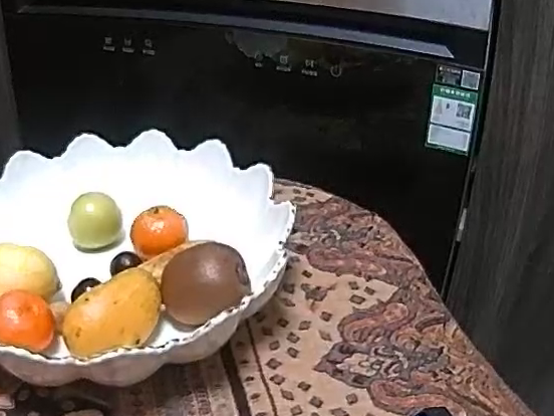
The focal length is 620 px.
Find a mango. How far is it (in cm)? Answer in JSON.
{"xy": [112, 312], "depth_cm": 40.0}
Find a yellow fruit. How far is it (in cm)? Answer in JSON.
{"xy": [17, 271], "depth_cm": 42.8}
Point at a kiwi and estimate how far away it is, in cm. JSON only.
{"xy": [206, 284], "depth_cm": 41.2}
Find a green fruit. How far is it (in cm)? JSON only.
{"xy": [92, 219], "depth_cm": 50.6}
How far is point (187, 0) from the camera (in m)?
0.622
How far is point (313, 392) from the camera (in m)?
0.391
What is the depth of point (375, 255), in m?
0.508
